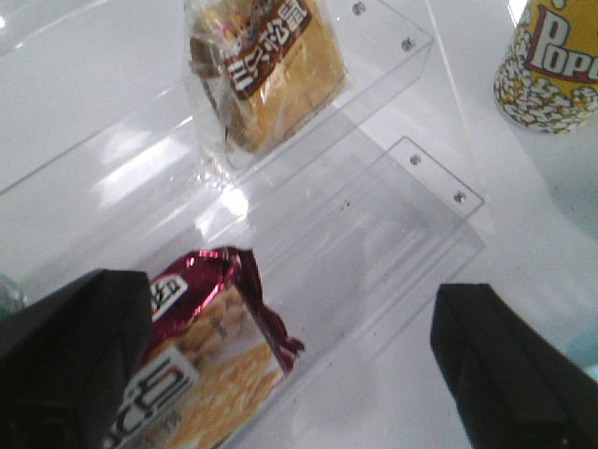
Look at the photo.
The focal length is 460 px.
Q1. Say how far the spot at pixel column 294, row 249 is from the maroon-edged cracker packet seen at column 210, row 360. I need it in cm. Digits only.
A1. 14.2

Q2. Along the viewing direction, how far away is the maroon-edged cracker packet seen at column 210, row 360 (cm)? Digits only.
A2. 22.2

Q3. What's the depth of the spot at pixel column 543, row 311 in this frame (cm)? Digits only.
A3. 32.9

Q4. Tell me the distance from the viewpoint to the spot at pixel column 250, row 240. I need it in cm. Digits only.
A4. 35.6

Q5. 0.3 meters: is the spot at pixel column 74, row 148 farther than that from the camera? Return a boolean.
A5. True

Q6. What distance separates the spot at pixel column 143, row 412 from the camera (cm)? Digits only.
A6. 20.5

